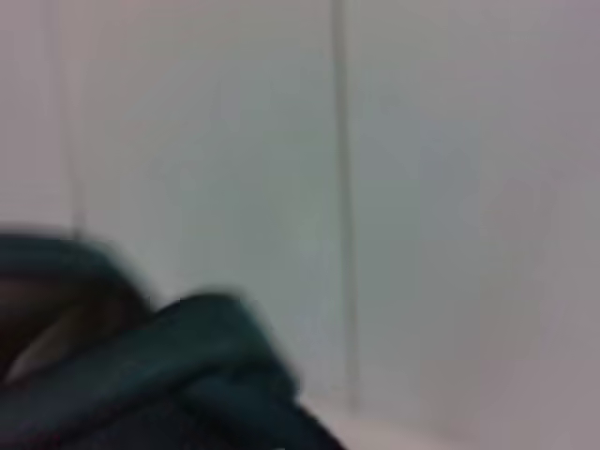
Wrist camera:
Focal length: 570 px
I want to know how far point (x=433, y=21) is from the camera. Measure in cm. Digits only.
37.1
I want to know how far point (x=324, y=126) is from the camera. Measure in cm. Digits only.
43.3
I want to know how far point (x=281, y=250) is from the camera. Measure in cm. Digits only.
48.6
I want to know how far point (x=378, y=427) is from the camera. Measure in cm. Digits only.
46.4
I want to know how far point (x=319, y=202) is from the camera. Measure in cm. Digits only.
45.4
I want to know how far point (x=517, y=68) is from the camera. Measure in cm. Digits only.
35.0
